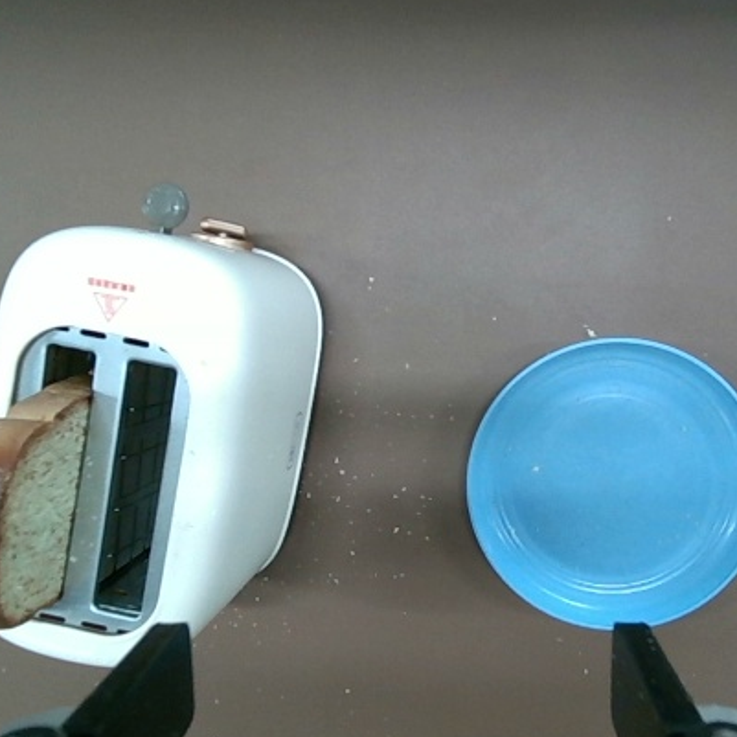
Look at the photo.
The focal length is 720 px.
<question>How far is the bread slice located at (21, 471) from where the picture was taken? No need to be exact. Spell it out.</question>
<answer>two hundred ninety-eight millimetres</answer>
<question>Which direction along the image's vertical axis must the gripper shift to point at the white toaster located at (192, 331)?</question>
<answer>up</answer>
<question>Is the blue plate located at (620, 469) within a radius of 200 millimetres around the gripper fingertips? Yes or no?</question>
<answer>no</answer>
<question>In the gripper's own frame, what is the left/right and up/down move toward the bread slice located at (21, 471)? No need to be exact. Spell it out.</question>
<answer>left by one hundred seventy millimetres and up by seven millimetres</answer>
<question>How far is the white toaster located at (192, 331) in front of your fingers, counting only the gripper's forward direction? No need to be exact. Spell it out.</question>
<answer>one hundred seventy-nine millimetres</answer>
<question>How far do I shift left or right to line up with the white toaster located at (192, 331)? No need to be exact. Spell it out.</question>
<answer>left by one hundred twelve millimetres</answer>
